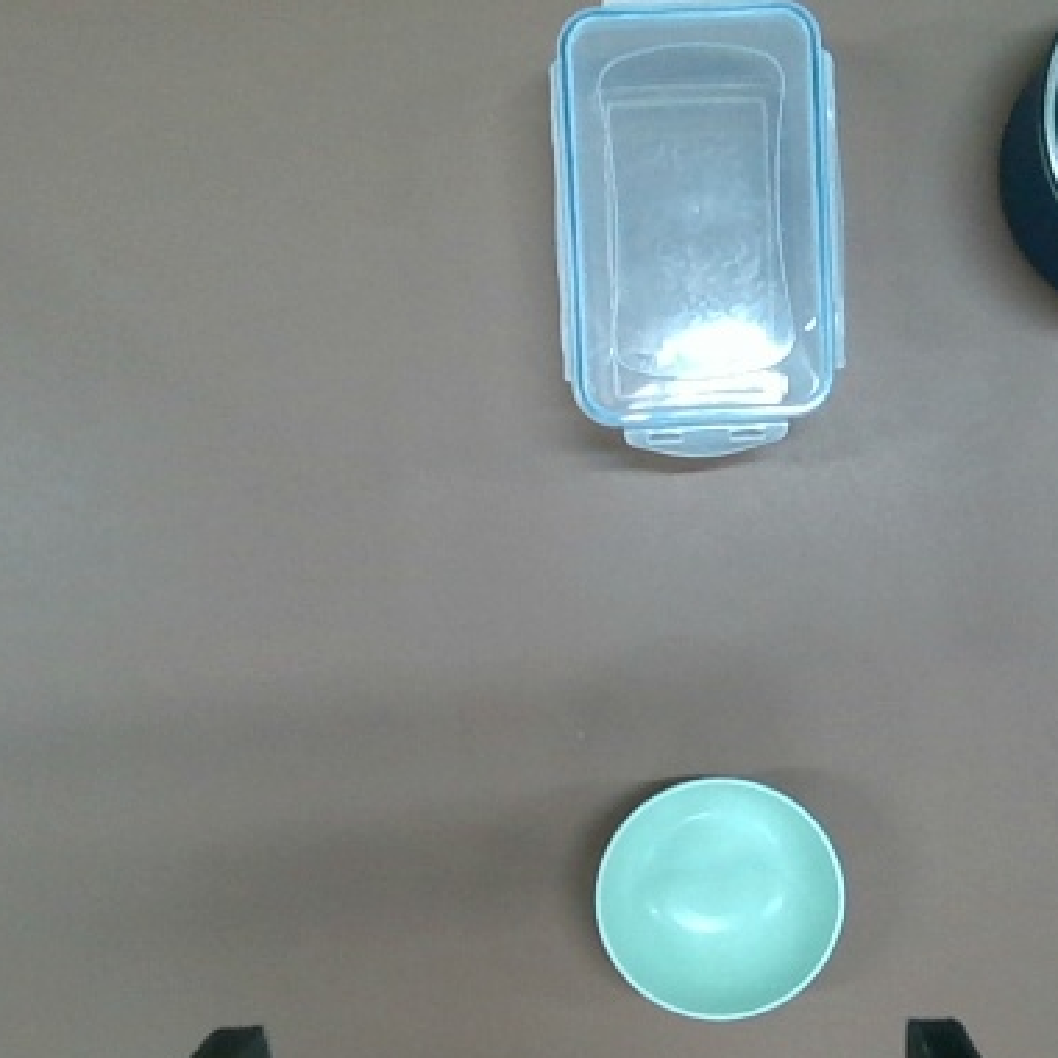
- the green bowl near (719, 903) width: 13.7 centimeters.
